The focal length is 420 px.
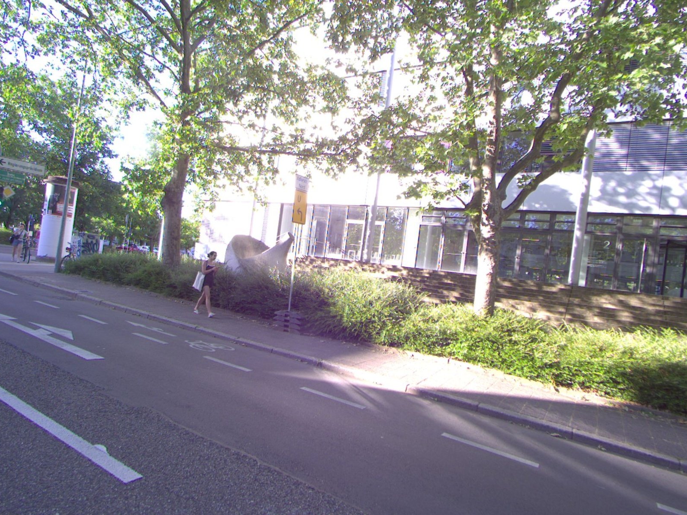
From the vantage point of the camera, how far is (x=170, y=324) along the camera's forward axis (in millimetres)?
9337

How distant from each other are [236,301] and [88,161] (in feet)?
119

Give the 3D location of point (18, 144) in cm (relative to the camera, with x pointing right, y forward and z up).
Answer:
(-2763, 3514, 922)

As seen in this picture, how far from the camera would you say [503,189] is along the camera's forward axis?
28.3ft

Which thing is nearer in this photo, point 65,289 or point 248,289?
point 248,289

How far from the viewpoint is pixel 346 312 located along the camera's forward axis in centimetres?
936

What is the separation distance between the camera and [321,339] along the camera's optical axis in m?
9.30

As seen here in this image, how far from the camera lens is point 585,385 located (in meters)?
7.27

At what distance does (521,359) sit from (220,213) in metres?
26.0

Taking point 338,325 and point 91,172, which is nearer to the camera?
point 338,325

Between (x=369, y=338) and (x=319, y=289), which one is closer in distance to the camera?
(x=369, y=338)

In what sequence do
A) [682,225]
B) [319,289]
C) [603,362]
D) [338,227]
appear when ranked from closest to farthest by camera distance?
[603,362], [319,289], [682,225], [338,227]

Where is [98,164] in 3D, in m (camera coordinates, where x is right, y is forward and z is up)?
(-25.38, 43.23, 9.31)

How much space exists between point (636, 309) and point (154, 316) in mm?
13878

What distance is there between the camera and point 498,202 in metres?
8.50

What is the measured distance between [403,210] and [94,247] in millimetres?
18293

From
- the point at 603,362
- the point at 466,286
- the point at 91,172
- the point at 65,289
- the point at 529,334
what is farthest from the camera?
the point at 91,172

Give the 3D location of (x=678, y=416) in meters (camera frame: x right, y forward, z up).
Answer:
(4.98, 6.46, -2.29)

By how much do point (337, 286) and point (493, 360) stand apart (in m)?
3.89

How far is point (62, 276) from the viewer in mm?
15120

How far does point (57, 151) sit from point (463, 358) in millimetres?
41786

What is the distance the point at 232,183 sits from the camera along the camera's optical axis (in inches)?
635

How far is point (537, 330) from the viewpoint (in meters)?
8.61
